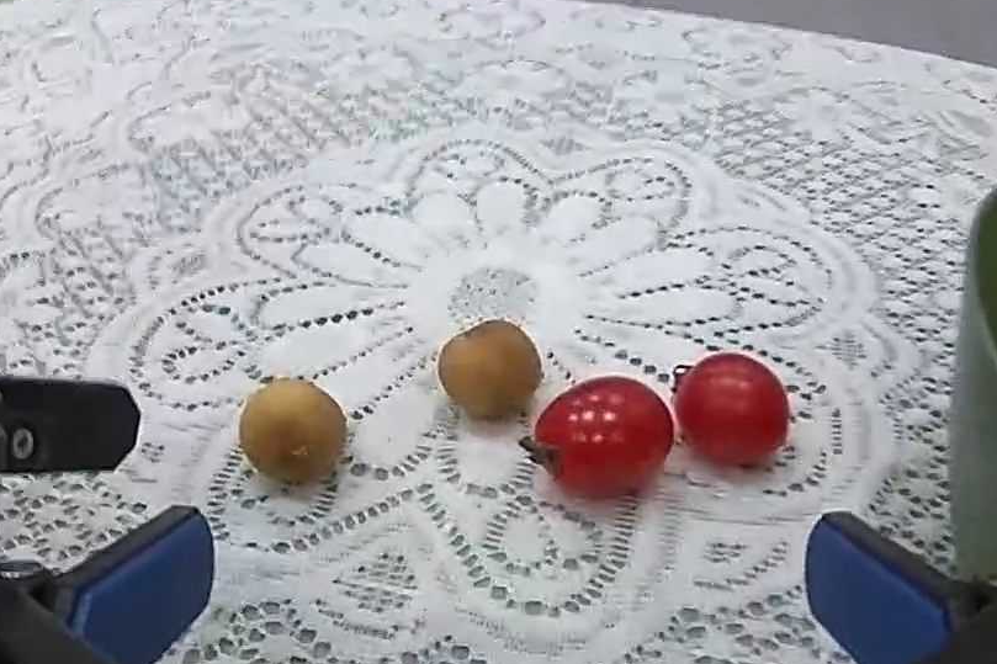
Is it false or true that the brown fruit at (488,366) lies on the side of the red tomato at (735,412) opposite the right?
True
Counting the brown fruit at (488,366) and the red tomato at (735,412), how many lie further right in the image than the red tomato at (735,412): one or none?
None
